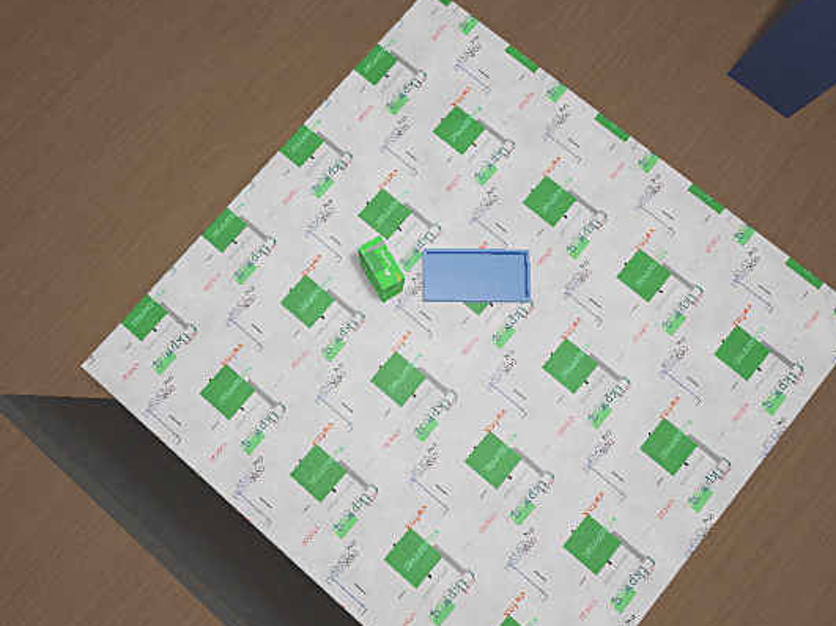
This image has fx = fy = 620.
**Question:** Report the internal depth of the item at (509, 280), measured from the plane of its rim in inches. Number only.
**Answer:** 0.6

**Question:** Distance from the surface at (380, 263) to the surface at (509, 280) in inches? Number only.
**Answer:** 9.5

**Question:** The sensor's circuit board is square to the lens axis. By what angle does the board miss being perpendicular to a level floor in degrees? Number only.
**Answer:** 80

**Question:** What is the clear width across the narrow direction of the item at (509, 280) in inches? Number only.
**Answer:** 3.0

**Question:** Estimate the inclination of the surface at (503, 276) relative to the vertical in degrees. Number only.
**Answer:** 90

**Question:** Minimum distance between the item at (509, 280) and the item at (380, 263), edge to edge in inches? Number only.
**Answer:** 1.3

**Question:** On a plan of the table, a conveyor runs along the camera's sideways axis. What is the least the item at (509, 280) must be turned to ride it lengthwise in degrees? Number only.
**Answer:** 0

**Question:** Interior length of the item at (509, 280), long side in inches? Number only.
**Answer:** 6.5

